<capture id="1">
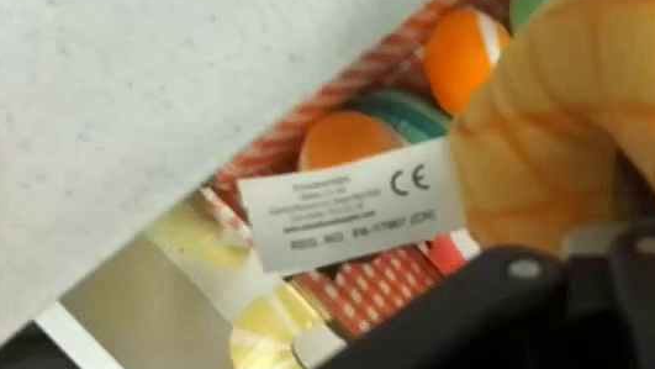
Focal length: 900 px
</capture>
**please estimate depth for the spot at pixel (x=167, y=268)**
45.6 cm

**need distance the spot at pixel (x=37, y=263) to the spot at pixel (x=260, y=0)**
11.3 cm

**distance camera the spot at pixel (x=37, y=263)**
32.0 cm

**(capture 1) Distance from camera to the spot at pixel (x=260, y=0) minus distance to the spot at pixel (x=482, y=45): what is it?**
-9.6 cm

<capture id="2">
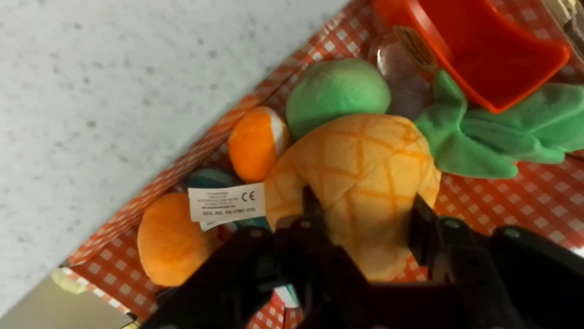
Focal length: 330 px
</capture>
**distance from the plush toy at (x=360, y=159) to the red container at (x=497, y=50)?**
9.1 cm

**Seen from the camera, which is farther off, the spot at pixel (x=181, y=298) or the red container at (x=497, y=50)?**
The red container at (x=497, y=50)

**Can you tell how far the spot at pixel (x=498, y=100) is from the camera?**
15.8 cm

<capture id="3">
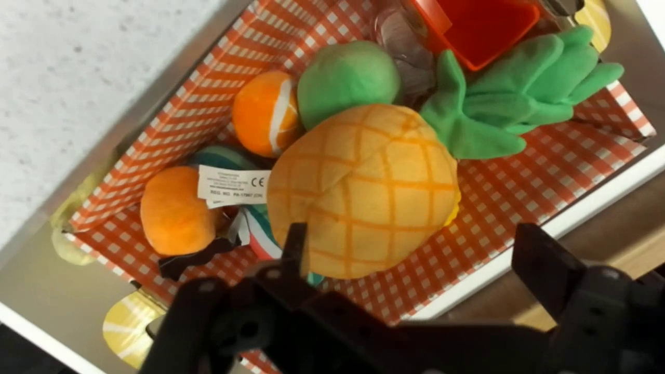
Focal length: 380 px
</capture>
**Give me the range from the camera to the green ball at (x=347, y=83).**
20.4 cm

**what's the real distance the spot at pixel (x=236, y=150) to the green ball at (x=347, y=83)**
9.5 cm

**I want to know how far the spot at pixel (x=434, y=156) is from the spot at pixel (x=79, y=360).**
26.3 cm

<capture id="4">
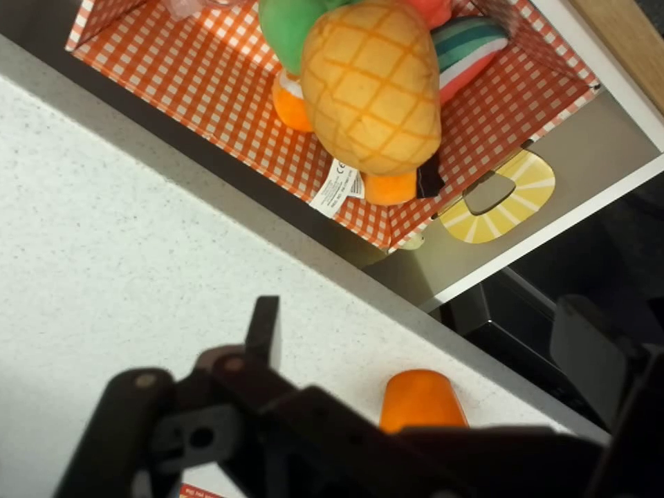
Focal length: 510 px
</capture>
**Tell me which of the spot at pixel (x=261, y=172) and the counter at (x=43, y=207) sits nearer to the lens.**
The counter at (x=43, y=207)

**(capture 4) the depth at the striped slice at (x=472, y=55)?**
33.2 cm

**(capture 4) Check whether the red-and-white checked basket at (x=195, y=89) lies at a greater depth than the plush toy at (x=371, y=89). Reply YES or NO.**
YES

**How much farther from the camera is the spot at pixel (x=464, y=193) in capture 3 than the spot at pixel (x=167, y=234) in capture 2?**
5.9 cm

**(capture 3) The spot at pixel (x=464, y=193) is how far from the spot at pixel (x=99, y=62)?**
20.8 cm

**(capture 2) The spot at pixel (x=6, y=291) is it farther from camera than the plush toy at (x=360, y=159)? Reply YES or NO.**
NO

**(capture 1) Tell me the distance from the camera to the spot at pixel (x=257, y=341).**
37.9 cm

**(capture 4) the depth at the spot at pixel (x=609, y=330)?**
13.5 cm

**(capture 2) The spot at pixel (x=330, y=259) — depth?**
9.7 cm

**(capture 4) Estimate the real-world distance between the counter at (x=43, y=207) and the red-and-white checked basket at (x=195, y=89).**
12.0 cm

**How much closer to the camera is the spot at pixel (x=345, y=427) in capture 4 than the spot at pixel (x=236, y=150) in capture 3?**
16.9 cm

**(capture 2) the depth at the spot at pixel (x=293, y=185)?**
16.3 cm

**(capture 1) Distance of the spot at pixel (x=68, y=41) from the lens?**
29.8 cm

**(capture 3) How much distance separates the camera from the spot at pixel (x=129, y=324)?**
22.5 cm

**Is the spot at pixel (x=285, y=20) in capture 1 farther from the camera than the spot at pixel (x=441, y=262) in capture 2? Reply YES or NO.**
YES

